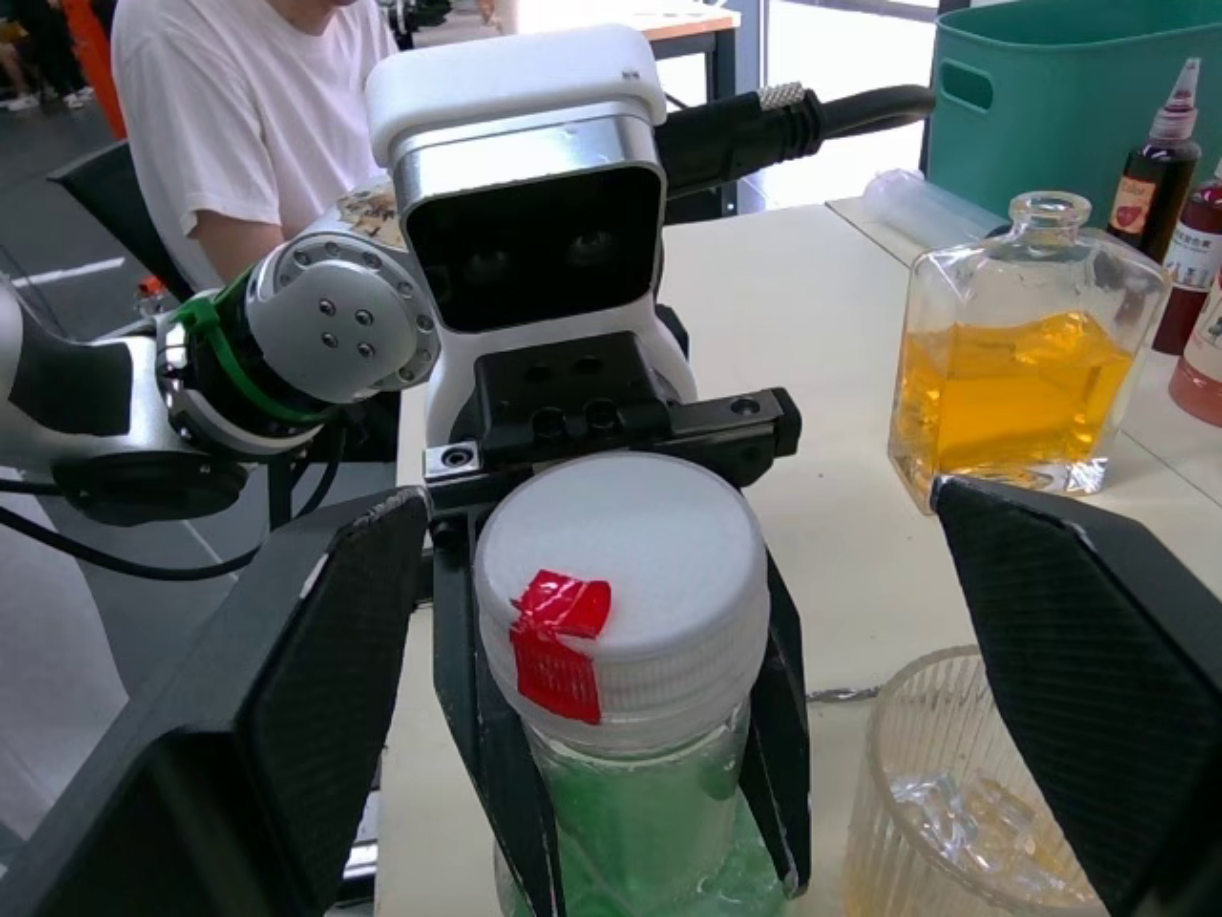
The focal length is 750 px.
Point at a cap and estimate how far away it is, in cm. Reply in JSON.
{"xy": [642, 524], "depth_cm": 9.5}
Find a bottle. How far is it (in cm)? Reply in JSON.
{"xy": [1028, 319], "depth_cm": 31.8}
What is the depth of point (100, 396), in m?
0.266
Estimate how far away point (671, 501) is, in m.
0.100
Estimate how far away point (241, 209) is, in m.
0.847
